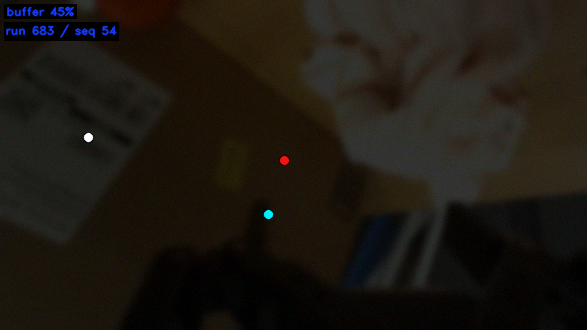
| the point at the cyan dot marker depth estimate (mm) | 144 |
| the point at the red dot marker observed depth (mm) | 363 |
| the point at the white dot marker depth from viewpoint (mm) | 271 |
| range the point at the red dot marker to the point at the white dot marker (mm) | 181 |
